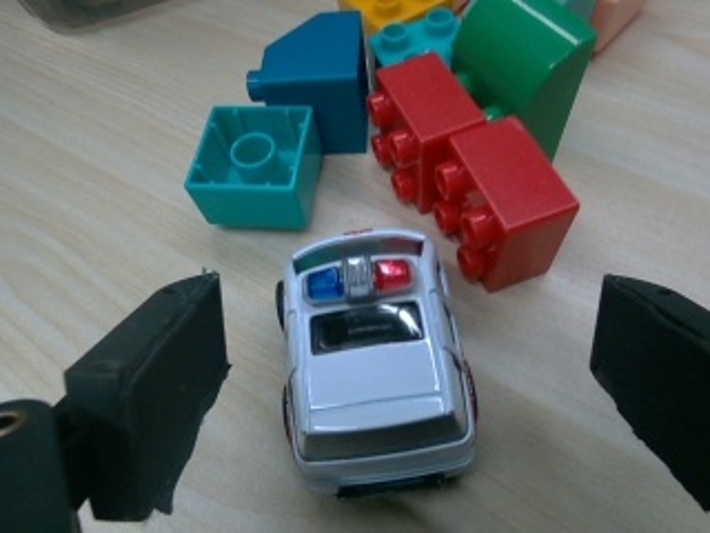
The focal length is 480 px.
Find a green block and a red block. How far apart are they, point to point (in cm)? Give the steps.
Green block: pixel (522, 45), depth ≈ 11.9 cm
Red block: pixel (422, 107), depth ≈ 12.8 cm
Offset across the image ≈ 2.7 cm
Depth offset = 12.8 - 11.9 = 0.9 cm
Distance = √(offset across the image² + depth offset²) = √(2.7² + 0.9²) = 2.8 cm
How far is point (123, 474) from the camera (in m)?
0.061
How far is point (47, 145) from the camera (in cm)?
17.8
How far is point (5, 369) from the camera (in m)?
0.135
